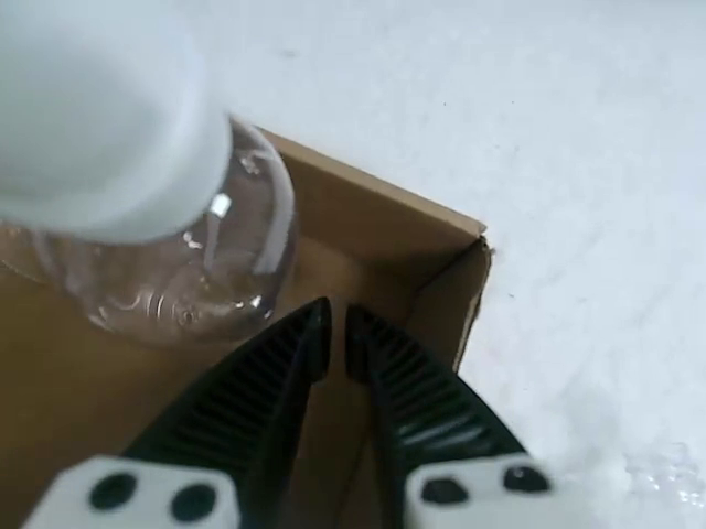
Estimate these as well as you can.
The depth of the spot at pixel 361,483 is 6.0 in.
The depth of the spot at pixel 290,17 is 8.1 in.
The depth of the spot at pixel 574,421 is 6.9 in.
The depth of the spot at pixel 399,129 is 7.7 in.
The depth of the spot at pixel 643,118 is 8.7 in.
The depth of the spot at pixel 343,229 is 6.1 in.
